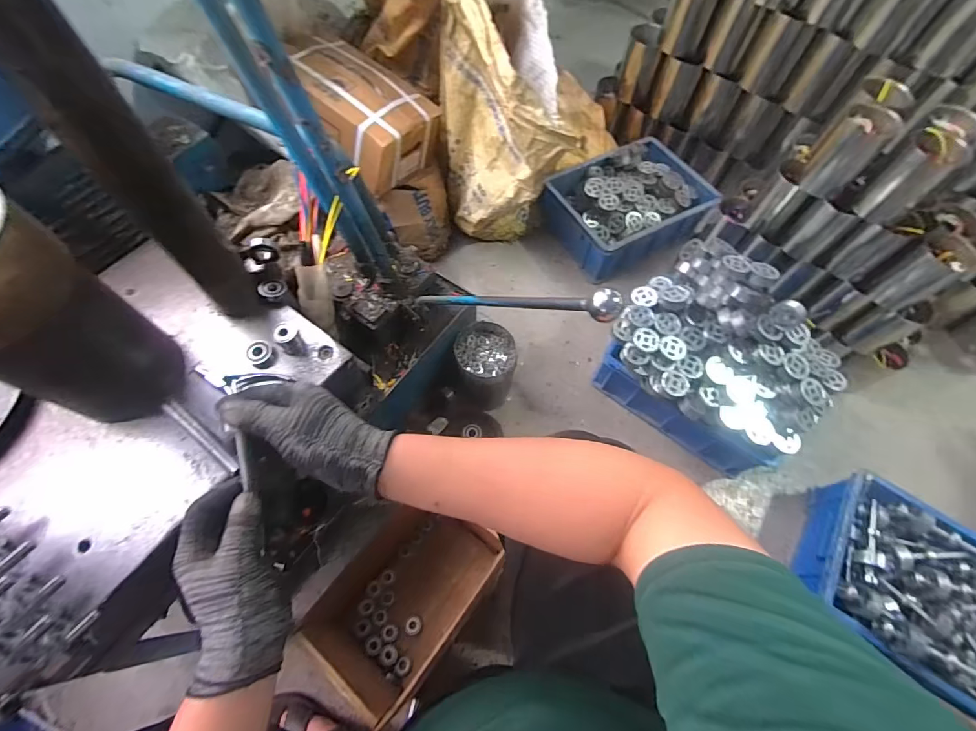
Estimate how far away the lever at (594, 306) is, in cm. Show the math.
Opposite edges: (417, 302), (624, 302)
Physical size ~ 24.1 cm
Size in pixels = 624 - 417 = 207 px
Focal length ~ 430 px
Distance from the camera = focal length * physical size / size in pixels = 430 * 24.1 / 207 = 50.1 cm
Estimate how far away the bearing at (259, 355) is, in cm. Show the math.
Opposite edges: (245, 355), (276, 355)
Physical size ~ 4.1 cm
Size in pixels = 276 - 245 = 31 px
Distance from the camera = focal length * physical size / size in pixels = 430 * 4.1 / 31 = 56.9 cm
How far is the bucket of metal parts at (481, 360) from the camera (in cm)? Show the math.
Opposite edges: (484, 321), (484, 410)
Physical size ~ 19.6 cm
Size in pixels = 410 - 321 = 89 px
Distance from the camera = focal length * physical size / size in pixels = 430 * 19.6 / 89 = 94.7 cm
